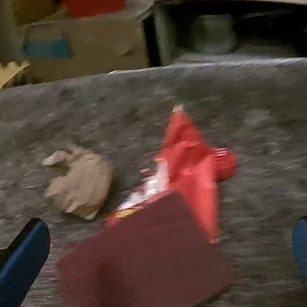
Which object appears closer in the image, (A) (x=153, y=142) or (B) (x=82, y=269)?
(B) (x=82, y=269)

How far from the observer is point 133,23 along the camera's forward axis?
596mm

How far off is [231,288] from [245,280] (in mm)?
10

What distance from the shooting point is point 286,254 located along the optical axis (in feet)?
0.54

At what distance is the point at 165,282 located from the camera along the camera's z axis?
147 mm

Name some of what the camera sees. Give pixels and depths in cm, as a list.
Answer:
- dark red flat packet (145, 274): 14.8 cm
- bright red crumpled wrapper (193, 159): 20.0 cm
- crumpled brown paper ball (80, 185): 20.2 cm

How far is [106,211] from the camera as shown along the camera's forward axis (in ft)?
0.71

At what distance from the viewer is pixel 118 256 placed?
152 millimetres

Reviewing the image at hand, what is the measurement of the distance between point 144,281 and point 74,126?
0.20 m

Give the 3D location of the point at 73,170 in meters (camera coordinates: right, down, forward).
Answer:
(-0.056, 0.012, 0.204)

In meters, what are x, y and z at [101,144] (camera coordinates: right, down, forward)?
(-0.049, -0.008, 0.280)

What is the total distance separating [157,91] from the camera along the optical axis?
13.07 inches

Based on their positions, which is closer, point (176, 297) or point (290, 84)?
point (176, 297)

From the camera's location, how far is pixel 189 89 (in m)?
0.33

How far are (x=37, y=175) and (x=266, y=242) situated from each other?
0.20m

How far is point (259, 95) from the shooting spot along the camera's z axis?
0.31 m

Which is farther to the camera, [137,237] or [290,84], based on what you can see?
[290,84]

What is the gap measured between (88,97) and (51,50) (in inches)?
17.46
